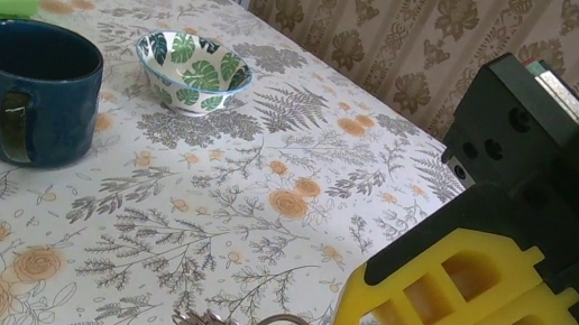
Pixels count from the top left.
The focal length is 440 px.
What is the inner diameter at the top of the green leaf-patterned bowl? roughly 11.4 cm
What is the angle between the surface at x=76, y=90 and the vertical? roughly 3 degrees
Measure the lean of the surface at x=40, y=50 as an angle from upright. roughly 18 degrees
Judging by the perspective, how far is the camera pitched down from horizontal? roughly 33 degrees
